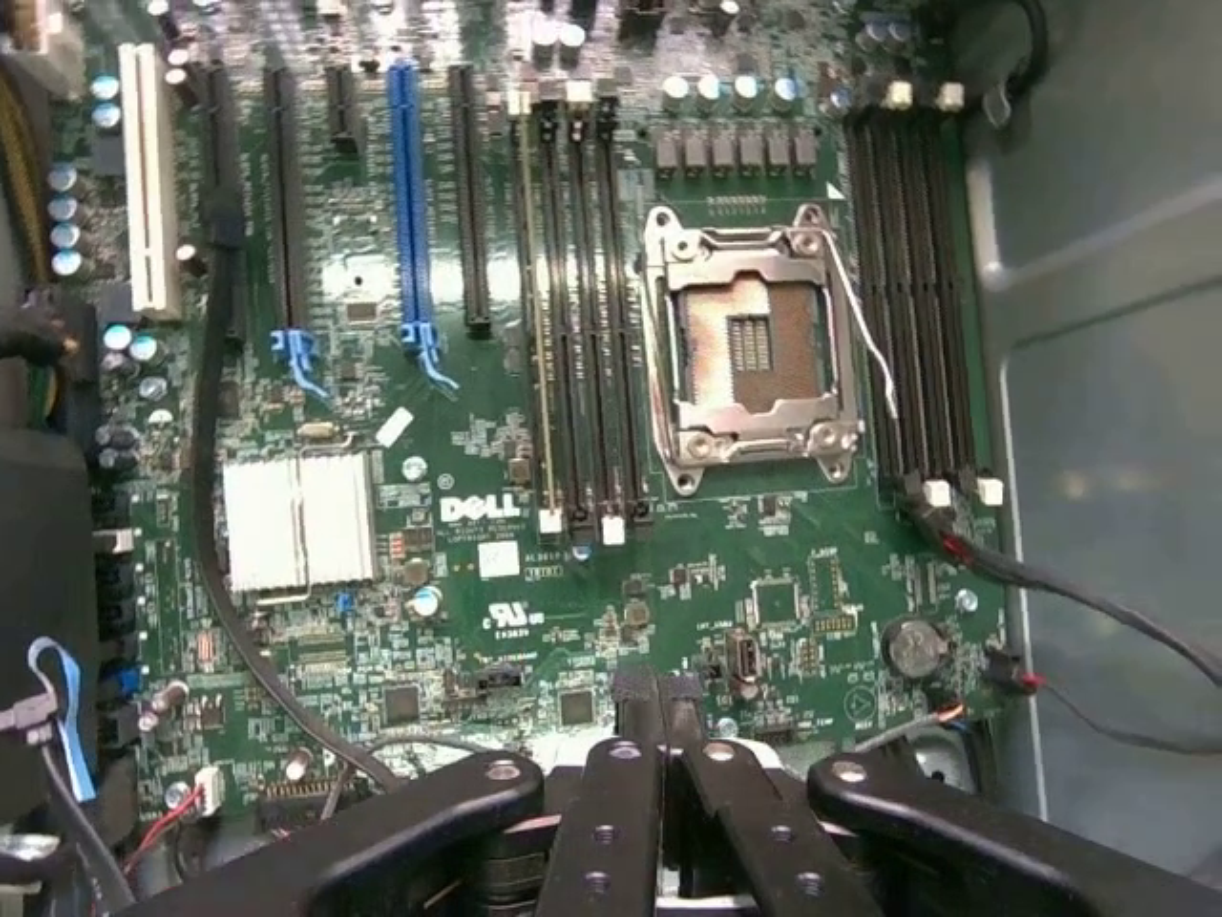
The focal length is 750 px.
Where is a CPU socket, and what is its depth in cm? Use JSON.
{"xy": [749, 333], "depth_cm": 27.0}
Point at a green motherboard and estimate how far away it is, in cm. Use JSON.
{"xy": [510, 549], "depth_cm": 25.7}
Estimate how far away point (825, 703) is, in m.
0.269
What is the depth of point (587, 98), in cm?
24.9
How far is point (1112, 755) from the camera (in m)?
0.239
